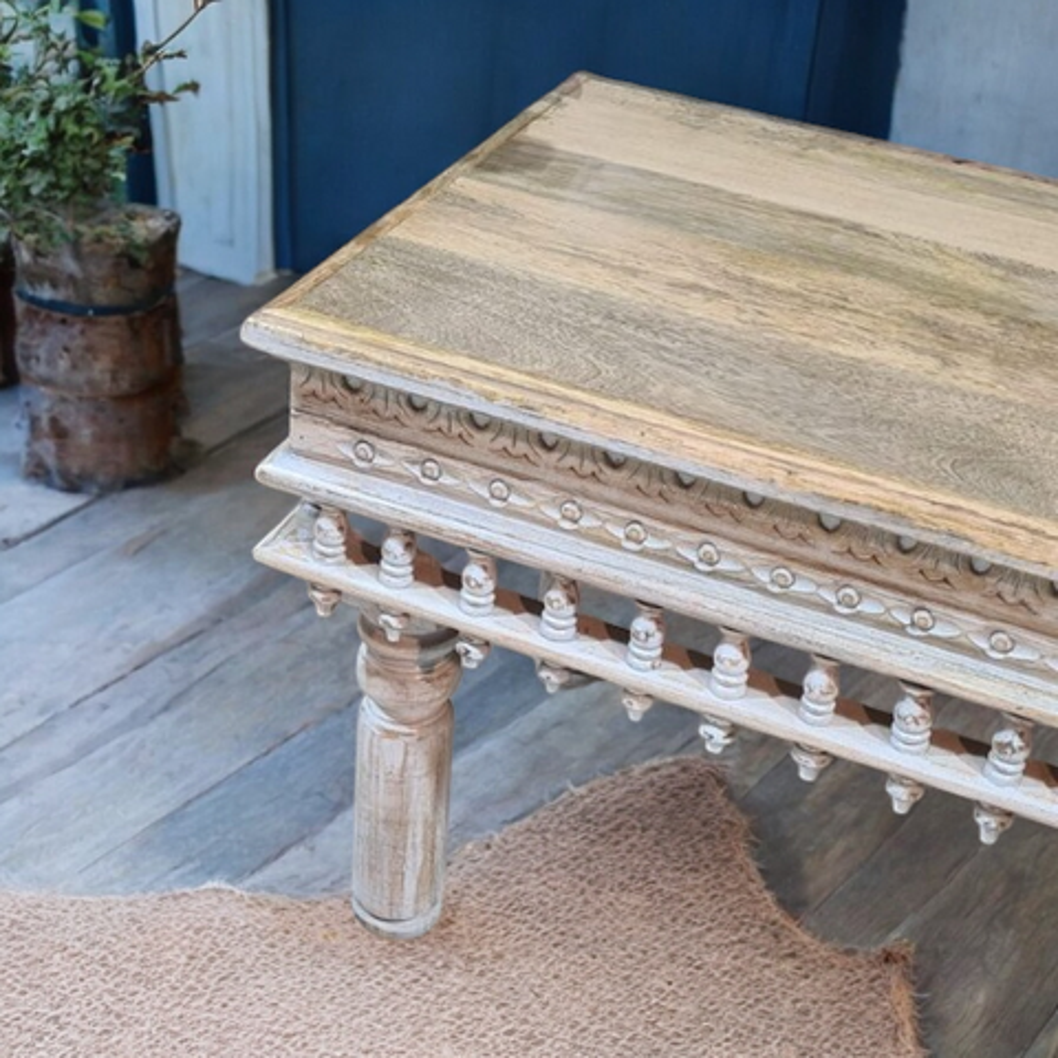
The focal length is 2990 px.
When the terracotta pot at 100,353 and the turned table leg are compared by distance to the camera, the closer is the turned table leg.
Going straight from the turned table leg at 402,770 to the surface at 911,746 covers 38 centimetres.
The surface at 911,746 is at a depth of 192 centimetres.
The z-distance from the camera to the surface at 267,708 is 249 centimetres.
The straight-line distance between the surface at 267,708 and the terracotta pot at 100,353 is 37 centimetres.
